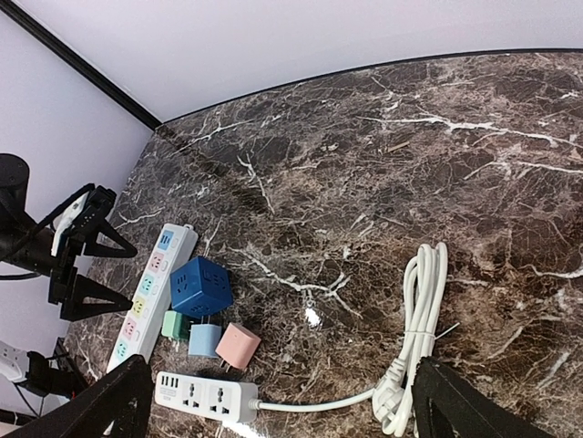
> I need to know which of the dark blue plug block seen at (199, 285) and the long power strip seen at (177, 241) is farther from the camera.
long power strip
